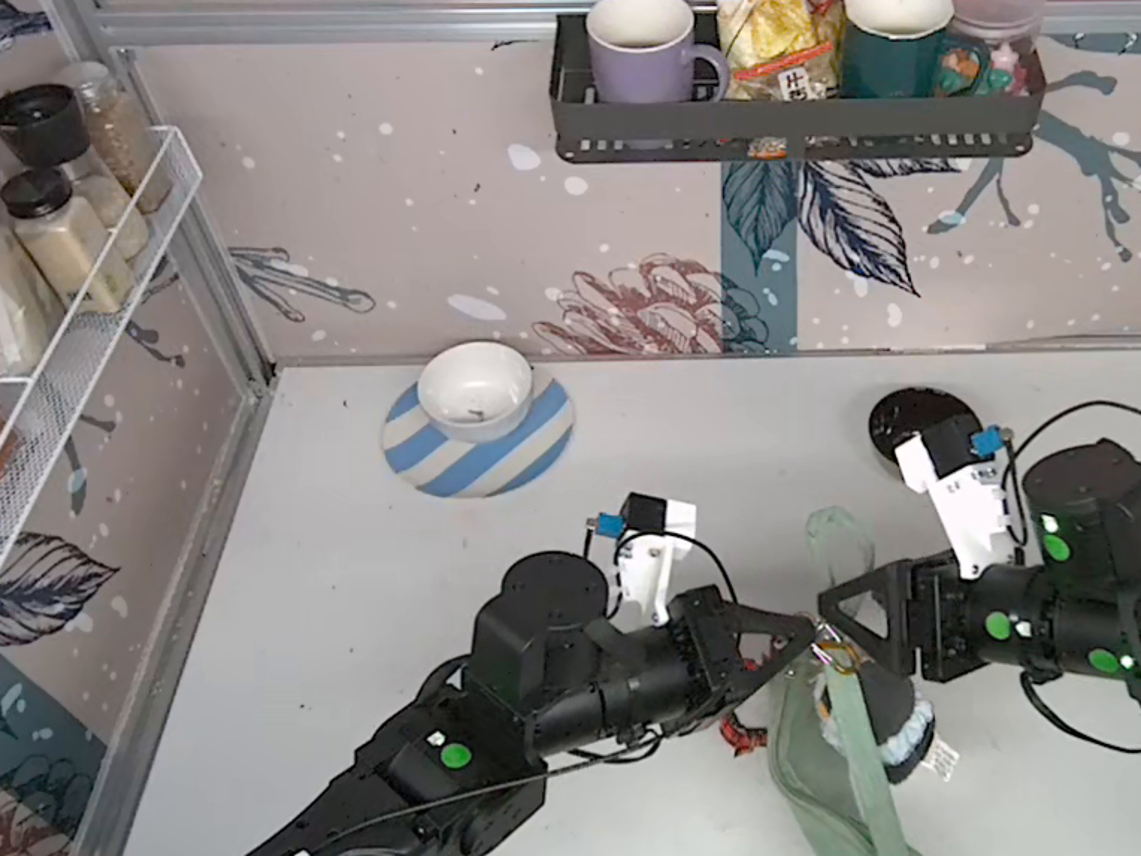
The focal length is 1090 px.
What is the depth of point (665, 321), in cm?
125.1
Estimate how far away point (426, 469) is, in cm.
113.3
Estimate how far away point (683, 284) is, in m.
1.22
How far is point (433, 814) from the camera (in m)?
0.53
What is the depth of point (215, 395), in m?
1.23
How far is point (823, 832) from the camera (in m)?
0.74
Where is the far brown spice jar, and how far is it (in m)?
(132, 153), 0.874 m
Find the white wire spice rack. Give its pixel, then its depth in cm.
(69, 266), 78.6 cm
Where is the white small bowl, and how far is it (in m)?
(477, 390), 1.162 m
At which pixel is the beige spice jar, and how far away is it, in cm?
(67, 242), 77.4 cm
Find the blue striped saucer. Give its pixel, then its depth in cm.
(435, 463), 113.5 cm
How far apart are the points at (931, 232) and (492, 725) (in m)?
0.80
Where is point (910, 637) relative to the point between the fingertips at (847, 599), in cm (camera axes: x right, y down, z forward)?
2.5, 0.9, -8.9
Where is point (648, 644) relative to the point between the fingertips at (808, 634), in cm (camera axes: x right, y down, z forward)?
-10.0, -0.5, -6.6
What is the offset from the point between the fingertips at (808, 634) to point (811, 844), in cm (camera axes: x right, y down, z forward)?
0.7, 15.9, 5.8
